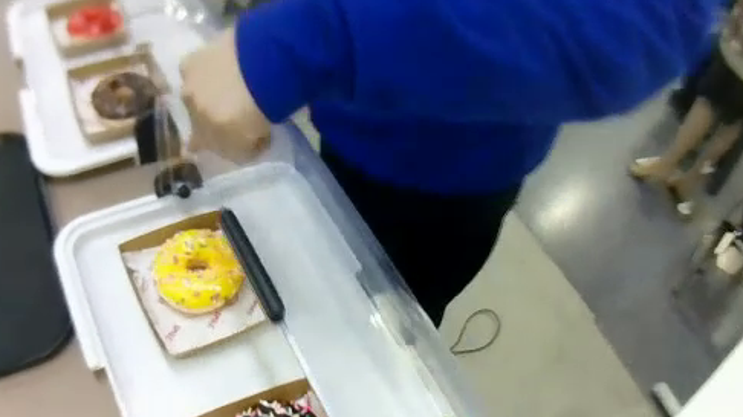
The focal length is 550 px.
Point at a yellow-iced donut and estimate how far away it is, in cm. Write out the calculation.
Position in the image: (199, 274)
Edges: (159, 291), (232, 252)
Size in pixels = sqrt((232 - 159)^2 + (291 - 252)^2) = 83 px
Actual size ≈ 8.5 cm
Depth = focal length * actual size / size in pixels = 550 * 8.5 / 83 = 56.3 cm
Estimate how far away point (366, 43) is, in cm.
34.8
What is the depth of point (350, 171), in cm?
73.3
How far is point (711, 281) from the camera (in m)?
1.853
